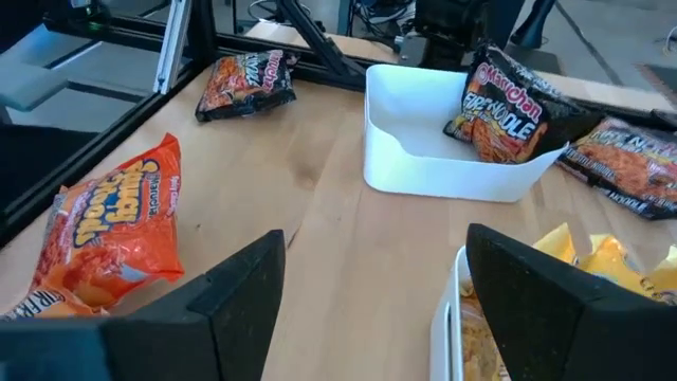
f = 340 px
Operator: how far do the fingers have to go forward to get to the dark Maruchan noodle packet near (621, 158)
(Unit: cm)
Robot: approx. 28.7 centimeters
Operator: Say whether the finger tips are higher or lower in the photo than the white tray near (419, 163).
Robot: lower
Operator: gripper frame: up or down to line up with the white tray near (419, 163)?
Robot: down
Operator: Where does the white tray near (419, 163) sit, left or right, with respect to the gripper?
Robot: right
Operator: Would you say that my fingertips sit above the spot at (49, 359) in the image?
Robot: yes
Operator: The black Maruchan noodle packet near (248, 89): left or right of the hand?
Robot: left
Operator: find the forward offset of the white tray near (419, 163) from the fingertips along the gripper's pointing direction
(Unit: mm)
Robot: approx. 224 millimeters
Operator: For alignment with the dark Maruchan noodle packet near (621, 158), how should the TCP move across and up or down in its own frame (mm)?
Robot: 321 millimeters right / 50 millimeters down
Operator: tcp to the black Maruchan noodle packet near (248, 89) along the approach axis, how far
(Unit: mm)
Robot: approx. 345 millimeters
